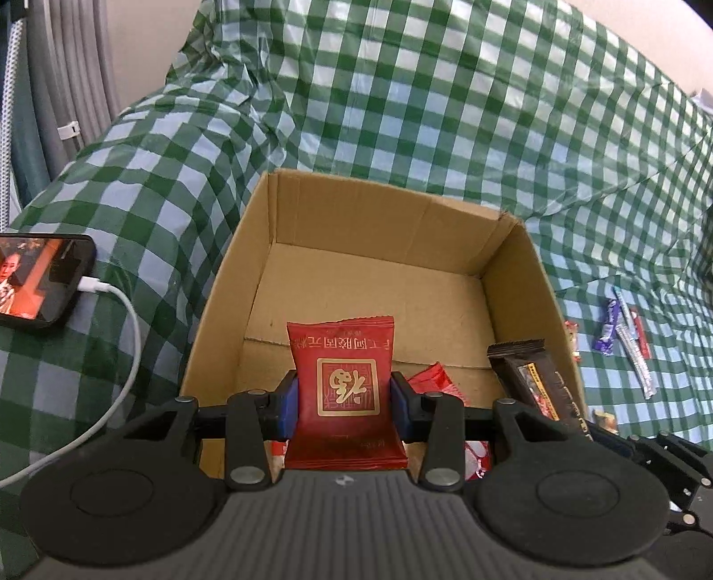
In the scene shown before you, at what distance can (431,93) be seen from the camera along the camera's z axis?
1.412ft

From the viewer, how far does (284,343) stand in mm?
306

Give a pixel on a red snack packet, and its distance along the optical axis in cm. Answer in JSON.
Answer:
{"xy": [346, 379], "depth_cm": 13.5}

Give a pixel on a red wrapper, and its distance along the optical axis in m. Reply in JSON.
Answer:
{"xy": [434, 382], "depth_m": 0.303}

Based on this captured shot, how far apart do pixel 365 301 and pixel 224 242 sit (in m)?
0.180

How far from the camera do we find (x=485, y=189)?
18.83 inches

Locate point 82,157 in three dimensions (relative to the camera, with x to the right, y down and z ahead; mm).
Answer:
(-277, -147, 240)

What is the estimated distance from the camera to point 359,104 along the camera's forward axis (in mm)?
447

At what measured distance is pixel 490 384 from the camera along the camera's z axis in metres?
0.311

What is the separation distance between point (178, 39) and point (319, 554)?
33.85 inches

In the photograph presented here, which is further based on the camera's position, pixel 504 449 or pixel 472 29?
pixel 472 29

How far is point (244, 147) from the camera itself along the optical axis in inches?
15.19

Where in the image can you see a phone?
(39, 279)

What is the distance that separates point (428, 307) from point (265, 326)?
6.93 inches

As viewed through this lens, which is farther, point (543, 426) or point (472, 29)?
point (472, 29)

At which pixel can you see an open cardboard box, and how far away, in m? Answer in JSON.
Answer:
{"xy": [463, 227], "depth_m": 0.340}

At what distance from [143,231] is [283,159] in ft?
0.885

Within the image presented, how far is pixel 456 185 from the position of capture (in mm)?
491

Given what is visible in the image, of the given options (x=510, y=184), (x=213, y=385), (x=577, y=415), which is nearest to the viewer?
(x=577, y=415)

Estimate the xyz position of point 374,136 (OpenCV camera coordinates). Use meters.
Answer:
(0.044, -0.253, 0.477)

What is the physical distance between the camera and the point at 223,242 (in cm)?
37.0
